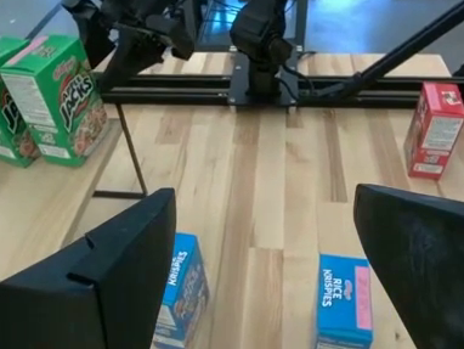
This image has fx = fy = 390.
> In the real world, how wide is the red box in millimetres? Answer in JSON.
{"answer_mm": 68}
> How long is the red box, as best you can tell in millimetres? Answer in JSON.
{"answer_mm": 135}
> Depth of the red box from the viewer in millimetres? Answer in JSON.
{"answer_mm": 500}
